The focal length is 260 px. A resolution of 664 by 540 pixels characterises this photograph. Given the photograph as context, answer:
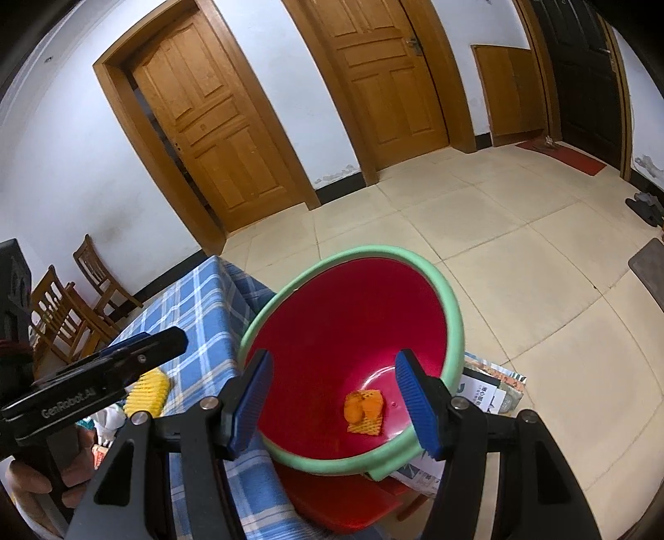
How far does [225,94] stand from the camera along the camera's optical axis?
51.22 inches

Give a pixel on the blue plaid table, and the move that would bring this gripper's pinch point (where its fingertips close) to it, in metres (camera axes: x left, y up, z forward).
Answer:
(195, 308), offset (0.204, 0.008, 0.210)

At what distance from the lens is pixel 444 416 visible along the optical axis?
71mm

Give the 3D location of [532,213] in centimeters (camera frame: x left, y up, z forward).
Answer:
(-98.9, 37.1, 93.5)

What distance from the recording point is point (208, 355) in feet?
0.831

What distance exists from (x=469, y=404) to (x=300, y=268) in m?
1.282

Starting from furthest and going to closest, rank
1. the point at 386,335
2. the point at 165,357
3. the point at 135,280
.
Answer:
1. the point at 135,280
2. the point at 386,335
3. the point at 165,357

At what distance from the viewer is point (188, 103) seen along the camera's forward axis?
51.25 inches

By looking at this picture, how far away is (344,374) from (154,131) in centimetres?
212.1

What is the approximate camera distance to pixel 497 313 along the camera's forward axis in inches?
28.32

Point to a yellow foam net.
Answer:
(150, 391)

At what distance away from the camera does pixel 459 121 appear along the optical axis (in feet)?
4.869

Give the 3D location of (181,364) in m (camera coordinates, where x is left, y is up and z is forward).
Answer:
(0.182, -0.092, 0.260)

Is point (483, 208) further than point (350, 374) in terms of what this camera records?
Yes

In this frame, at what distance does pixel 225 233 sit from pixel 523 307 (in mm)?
2232

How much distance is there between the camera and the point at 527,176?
1147mm

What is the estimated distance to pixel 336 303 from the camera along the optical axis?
36.1cm

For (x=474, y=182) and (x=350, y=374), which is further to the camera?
(x=474, y=182)

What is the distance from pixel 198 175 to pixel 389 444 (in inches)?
87.14
